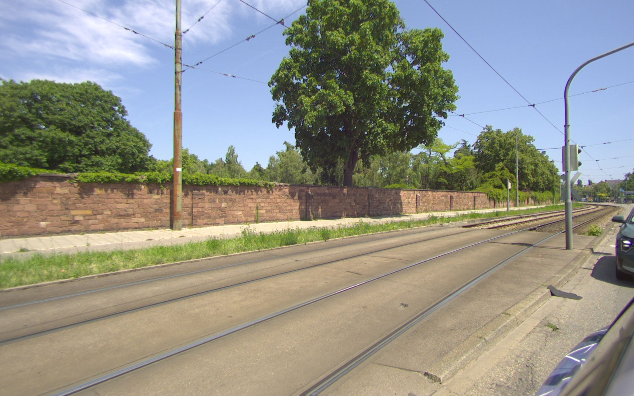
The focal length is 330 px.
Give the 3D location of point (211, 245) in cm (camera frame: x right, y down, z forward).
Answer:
(-262, 128, 849)

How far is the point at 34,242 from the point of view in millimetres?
9433

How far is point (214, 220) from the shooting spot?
1482 cm

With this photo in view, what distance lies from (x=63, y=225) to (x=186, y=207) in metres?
4.22

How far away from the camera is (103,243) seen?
961 centimetres

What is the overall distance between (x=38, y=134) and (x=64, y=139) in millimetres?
2817

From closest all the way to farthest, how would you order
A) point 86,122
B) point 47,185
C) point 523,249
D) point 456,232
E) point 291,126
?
1. point 523,249
2. point 47,185
3. point 456,232
4. point 291,126
5. point 86,122

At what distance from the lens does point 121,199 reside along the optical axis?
1218cm

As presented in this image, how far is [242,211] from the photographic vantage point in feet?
52.3

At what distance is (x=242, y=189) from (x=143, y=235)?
5.56 meters

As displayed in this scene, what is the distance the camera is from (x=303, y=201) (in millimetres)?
18843

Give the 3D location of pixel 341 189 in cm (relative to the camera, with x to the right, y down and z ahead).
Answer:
(187, -32, 2111)

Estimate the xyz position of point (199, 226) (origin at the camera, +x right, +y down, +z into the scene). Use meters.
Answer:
(-4.89, 1.32, 14.14)

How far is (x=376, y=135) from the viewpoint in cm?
2035

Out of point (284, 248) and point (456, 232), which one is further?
point (456, 232)

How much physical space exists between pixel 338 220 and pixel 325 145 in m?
4.36

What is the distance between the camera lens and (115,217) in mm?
12047

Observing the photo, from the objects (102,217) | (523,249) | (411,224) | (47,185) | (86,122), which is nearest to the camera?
(523,249)

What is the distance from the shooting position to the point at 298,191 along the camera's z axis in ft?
60.8

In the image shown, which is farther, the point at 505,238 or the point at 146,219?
the point at 146,219

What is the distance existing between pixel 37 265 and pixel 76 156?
46932 millimetres

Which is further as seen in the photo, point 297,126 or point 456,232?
point 297,126

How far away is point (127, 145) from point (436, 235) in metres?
44.8
